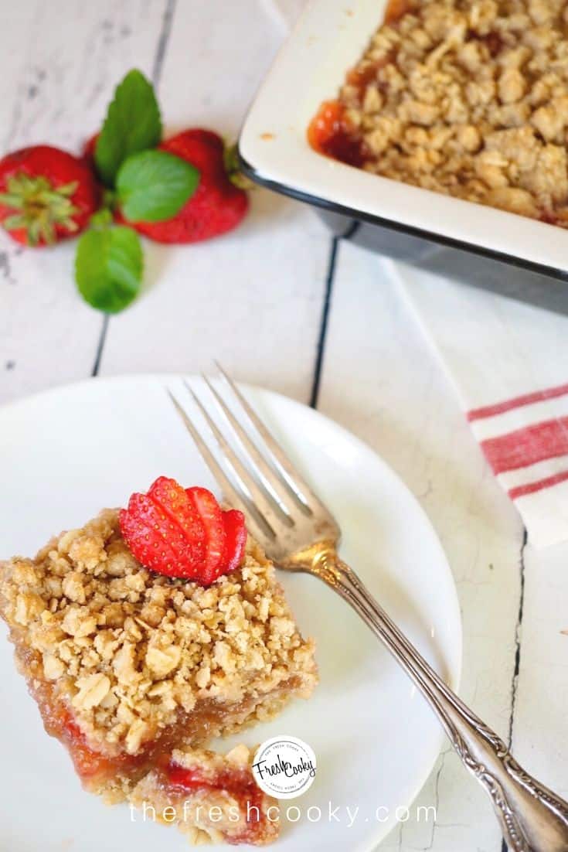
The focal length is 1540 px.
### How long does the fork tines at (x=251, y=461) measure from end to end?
5.1 centimetres.

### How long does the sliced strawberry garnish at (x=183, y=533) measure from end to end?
3.4 centimetres.

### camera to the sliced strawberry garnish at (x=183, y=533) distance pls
39.8 centimetres.

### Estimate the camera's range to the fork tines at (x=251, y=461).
44.5 centimetres.

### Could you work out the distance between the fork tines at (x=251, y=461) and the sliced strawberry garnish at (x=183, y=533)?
5.2 centimetres.

